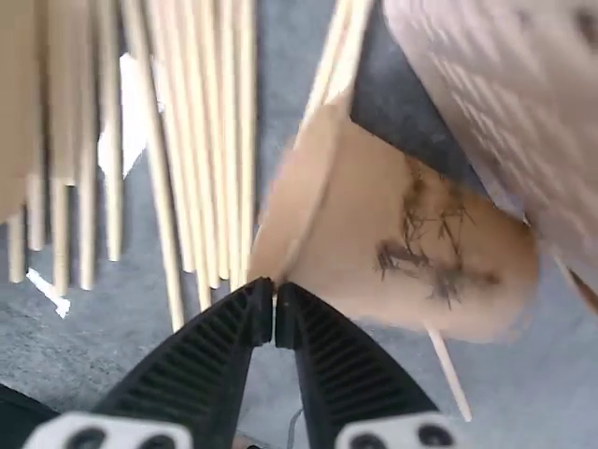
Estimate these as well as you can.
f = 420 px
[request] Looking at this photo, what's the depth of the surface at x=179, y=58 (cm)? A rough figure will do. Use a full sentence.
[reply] The camera sees the surface at x=179, y=58 at a depth of 17 cm.
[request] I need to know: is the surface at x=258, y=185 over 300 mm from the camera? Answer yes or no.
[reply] No
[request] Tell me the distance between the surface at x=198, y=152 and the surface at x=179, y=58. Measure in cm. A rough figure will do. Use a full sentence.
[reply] A straight line from the surface at x=198, y=152 to the surface at x=179, y=58 would be 4 cm long.
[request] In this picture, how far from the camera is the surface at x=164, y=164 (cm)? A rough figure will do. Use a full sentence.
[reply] Measured from the camera, the surface at x=164, y=164 is 19 cm away.
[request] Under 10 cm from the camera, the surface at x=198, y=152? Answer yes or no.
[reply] No
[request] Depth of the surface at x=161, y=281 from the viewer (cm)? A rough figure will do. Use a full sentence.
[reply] From where the picture was taken, the surface at x=161, y=281 is about 22 cm away.
